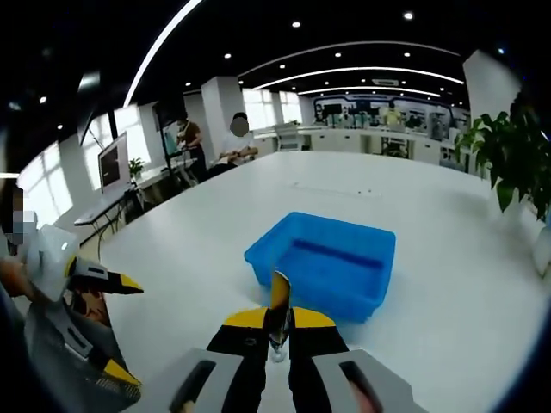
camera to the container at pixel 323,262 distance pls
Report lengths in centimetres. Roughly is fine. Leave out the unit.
25
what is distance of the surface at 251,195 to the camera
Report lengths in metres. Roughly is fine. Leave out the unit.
0.53
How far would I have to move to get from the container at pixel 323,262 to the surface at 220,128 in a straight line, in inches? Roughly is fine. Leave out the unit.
156
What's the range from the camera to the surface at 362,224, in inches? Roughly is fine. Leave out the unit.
13
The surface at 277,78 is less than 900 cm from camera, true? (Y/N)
Y.
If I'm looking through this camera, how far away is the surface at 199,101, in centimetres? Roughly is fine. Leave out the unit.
370
